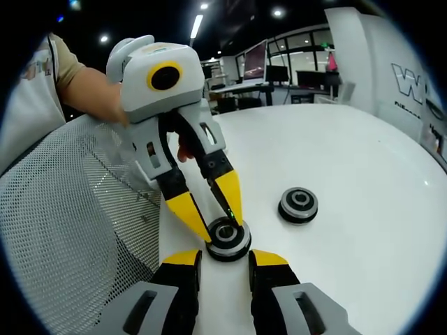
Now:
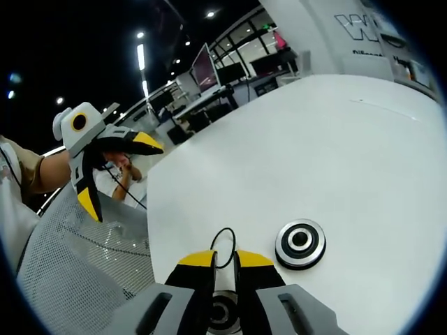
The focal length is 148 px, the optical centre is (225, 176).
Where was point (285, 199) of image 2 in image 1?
[293, 177]
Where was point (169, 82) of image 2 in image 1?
[213, 59]
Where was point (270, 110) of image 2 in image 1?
[300, 117]
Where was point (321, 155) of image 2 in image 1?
[329, 161]
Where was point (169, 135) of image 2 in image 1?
hidden
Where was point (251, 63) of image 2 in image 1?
[297, 72]
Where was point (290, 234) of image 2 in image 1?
[294, 193]
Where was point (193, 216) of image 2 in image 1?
hidden
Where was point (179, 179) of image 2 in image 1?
hidden
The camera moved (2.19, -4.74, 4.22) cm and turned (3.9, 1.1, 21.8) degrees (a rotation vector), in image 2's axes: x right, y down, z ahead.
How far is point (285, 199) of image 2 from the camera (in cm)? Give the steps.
In image 1: (293, 177)
Lens distortion: too large to triangulate
Depth by eye ≈ 15.8 cm
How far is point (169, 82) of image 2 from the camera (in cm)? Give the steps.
In image 1: (213, 59)
Lens distortion: too large to triangulate
Depth by eye ≈ 374.0 cm
